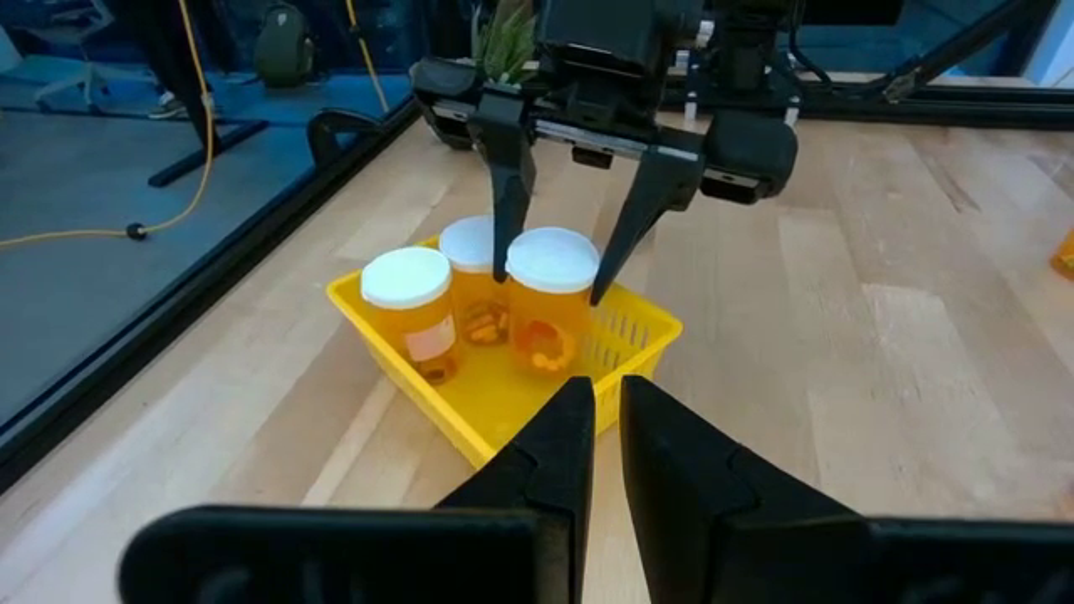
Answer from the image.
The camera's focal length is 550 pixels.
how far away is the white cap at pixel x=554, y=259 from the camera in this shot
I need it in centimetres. 26.3 centimetres.
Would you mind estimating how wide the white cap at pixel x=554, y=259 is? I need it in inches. 1.7 inches.
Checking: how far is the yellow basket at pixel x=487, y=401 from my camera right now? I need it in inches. 11.6 inches.
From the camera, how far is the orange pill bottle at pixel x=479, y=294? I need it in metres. 0.300 metres.
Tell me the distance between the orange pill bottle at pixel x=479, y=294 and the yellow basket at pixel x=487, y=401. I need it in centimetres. 5.9 centimetres.
